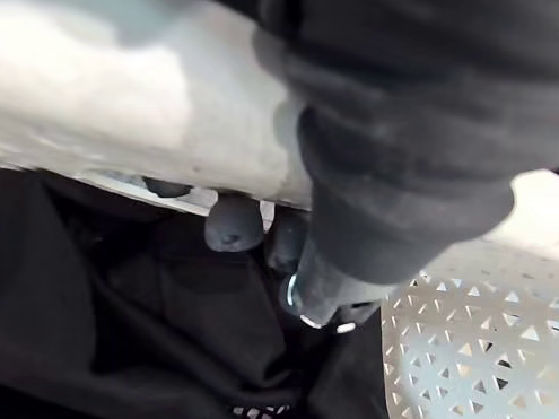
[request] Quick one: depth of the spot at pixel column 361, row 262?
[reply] About 6.8 cm.
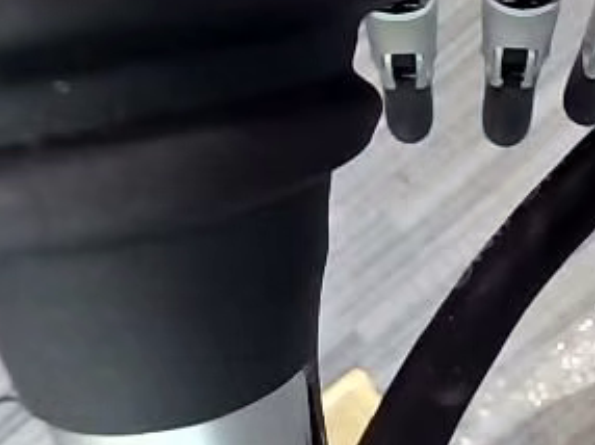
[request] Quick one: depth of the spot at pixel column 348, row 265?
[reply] About 63.3 cm.
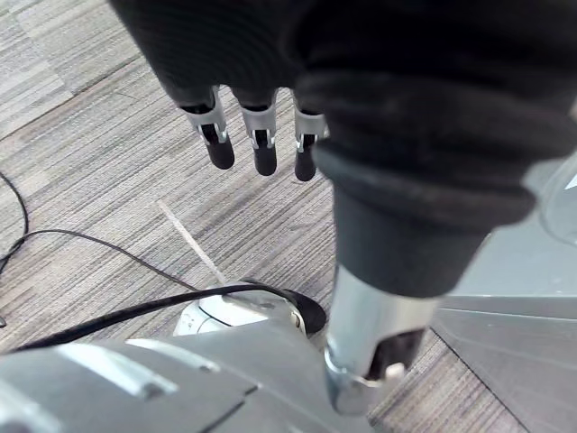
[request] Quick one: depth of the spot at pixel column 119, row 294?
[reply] About 51.0 cm.
